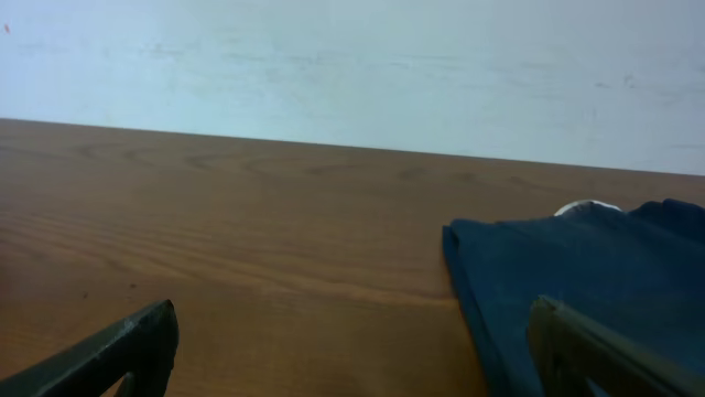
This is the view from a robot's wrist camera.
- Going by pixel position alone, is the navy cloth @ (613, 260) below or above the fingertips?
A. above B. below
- A
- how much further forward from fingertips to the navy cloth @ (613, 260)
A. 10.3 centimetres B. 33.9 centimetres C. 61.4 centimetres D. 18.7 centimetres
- D
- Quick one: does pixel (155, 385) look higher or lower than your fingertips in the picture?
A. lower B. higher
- A
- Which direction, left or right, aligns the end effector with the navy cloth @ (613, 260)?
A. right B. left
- A
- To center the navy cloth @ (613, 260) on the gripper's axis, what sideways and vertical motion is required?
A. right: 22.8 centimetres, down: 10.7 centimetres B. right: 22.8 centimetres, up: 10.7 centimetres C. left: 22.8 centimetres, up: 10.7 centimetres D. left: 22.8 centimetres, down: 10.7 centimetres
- A
